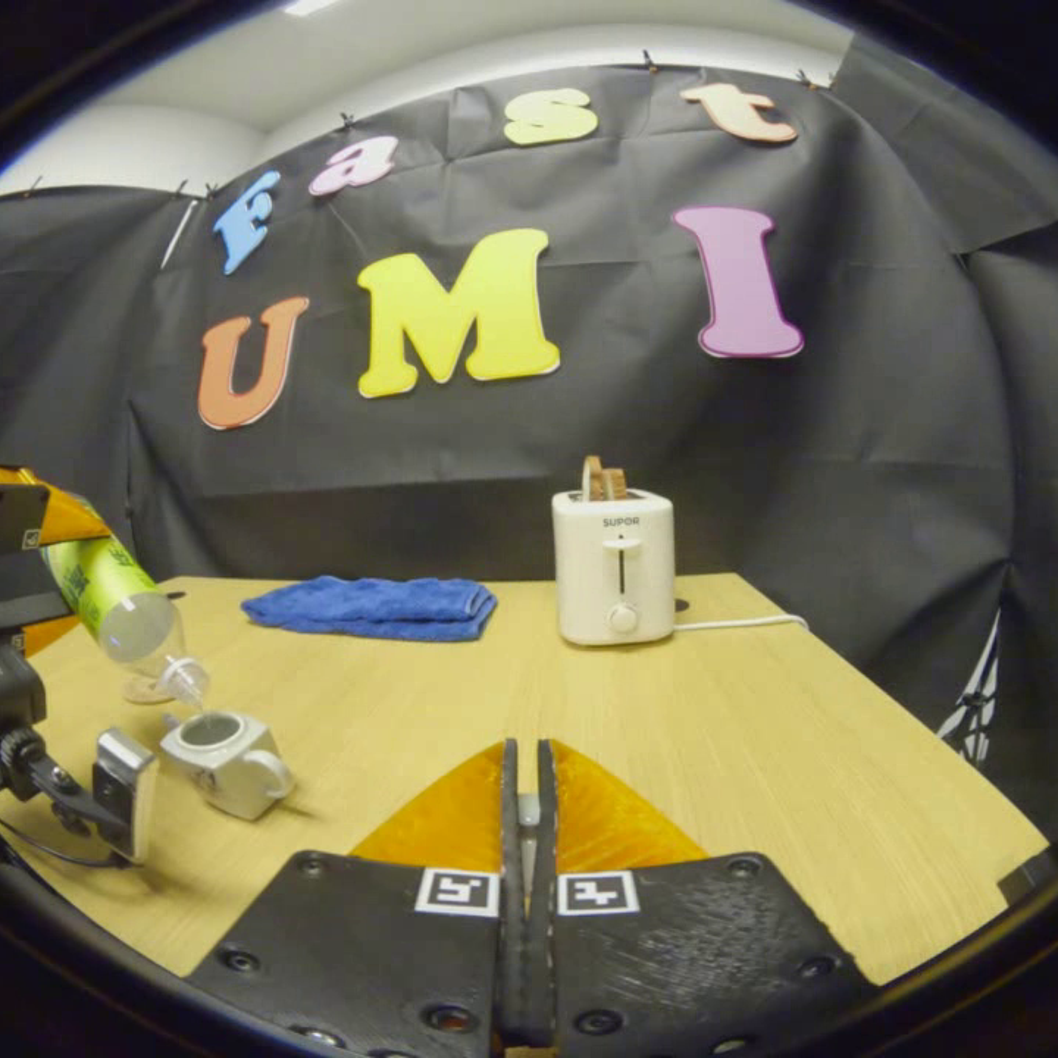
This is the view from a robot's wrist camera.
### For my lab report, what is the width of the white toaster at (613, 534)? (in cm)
About 12.1 cm.

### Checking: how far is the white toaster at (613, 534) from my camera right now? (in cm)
45.3 cm or so.

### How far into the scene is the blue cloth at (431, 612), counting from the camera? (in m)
Roughly 0.558 m from the viewpoint.

